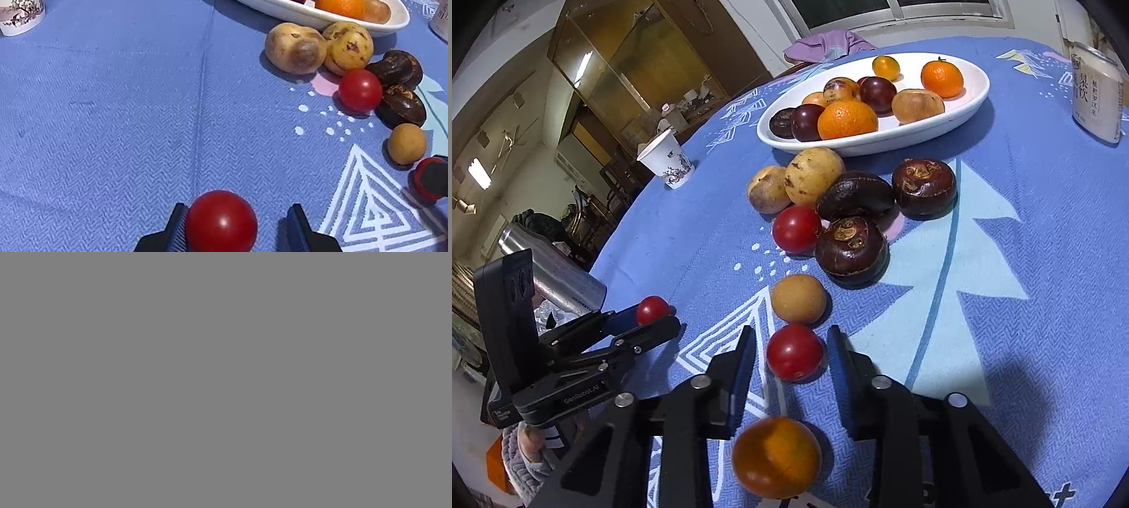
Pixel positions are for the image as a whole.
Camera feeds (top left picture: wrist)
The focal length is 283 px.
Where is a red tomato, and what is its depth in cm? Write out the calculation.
Location: (222, 227)
Opposite edges: (189, 208), (251, 248)
Size in the image = sqrt((251 - 189)^2 + (248 - 208)^2) = 74 px
Physical size: about 2.9 cm
Depth = focal length * physical size / size in the image = 283 * 2.9 / 74 = 11.1 cm
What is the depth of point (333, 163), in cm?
16.1
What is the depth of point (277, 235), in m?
0.129
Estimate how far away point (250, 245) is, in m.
0.107
